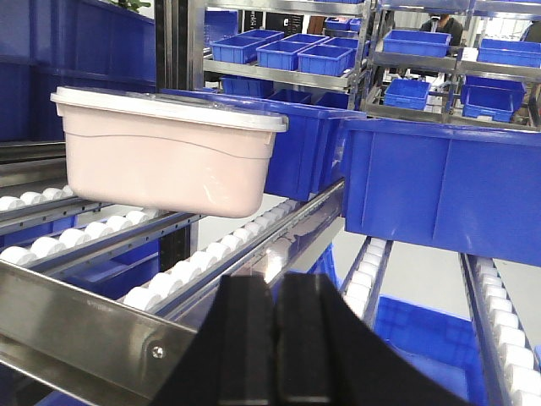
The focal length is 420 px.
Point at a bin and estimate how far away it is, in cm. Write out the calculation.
Position in the image: (165, 161)
Endpoints: (65, 139), (268, 165)
Apparent span = √((268 - 65)² + (165 - 139)²) = 205 px
Actual span ≈ 27.1 cm
Depth = focal length × actual span / apparent span = 420 × 27.1 / 205 = 55.5 cm
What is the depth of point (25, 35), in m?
0.900
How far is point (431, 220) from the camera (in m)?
0.593
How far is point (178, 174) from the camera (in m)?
0.550
